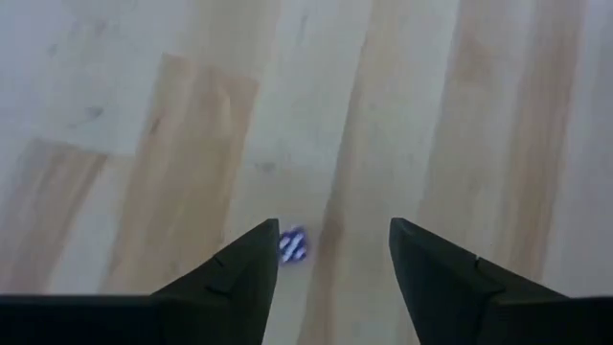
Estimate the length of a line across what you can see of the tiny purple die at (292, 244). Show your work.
Real span: about 1.4 cm
Endpoints: (291, 230), (295, 261)
Span in pixels = sqrt((295 - 291)^2 + (261 - 230)^2) = 31 px
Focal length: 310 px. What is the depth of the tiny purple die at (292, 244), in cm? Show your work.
Distance from the camera = focal length * real span / span in pixels = 310 * 1.4 / 31 = 14.0 cm
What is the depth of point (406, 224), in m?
0.100
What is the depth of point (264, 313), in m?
0.085
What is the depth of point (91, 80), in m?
0.129
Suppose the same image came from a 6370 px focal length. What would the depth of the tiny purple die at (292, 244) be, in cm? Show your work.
Distance from the camera = focal length * real span / span in pixels = 6370 * 1.4 / 31 = 287.7 cm
